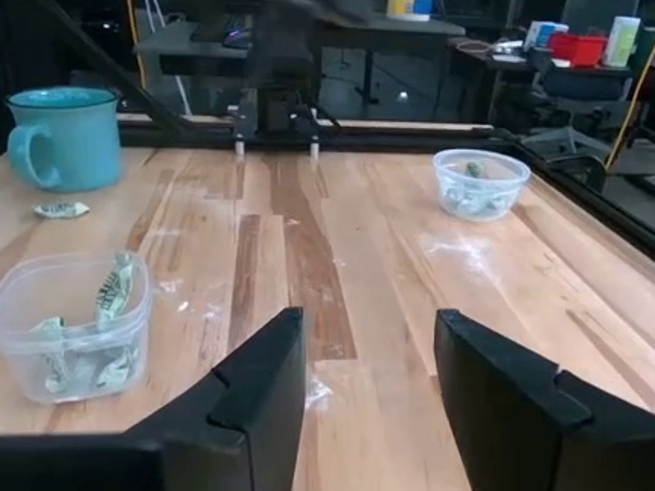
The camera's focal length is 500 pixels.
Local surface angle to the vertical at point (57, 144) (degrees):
0
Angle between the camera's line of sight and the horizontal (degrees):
29
